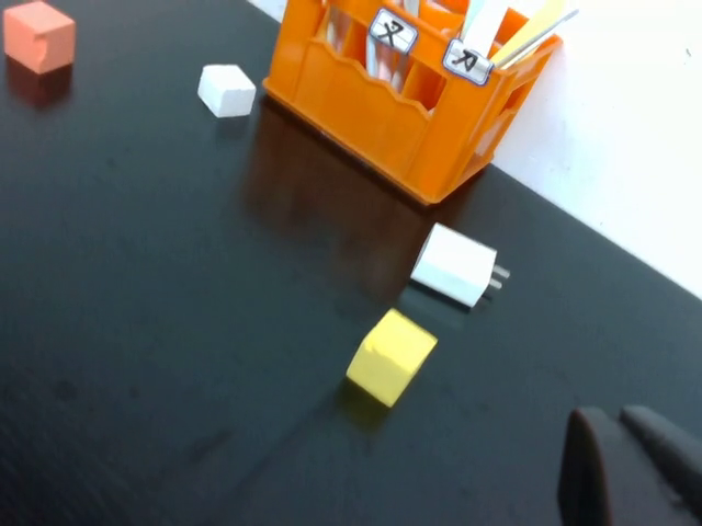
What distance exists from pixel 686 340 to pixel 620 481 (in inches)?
21.66

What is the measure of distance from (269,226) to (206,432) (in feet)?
0.595

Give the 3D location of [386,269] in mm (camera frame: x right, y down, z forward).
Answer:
(29, -6, 502)

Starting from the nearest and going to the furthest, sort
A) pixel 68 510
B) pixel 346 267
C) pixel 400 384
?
1. pixel 68 510
2. pixel 400 384
3. pixel 346 267

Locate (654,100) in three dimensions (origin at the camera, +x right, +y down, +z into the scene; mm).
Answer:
(264, -153, 580)

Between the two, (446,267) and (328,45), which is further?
(328,45)

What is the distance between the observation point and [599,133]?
2.022 feet

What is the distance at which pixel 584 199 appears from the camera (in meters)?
0.653

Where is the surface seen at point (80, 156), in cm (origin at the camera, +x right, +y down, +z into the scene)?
(-18.6, -8.5, 46.7)

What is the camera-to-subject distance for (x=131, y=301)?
1.298 feet

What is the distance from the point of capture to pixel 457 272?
0.491 m

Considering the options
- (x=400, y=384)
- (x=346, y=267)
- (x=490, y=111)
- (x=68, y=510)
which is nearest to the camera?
(x=68, y=510)

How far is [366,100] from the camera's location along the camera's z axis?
0.566m

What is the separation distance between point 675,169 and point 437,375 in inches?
12.64

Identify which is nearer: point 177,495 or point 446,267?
point 177,495

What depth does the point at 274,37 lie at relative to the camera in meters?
0.695

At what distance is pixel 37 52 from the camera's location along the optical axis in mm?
505

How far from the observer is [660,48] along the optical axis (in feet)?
1.834

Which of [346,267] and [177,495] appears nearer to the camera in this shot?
[177,495]

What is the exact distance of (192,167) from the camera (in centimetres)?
50.3

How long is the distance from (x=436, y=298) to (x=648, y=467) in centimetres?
40.6

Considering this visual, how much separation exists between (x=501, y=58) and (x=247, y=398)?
347mm

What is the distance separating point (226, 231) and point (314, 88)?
0.621 ft
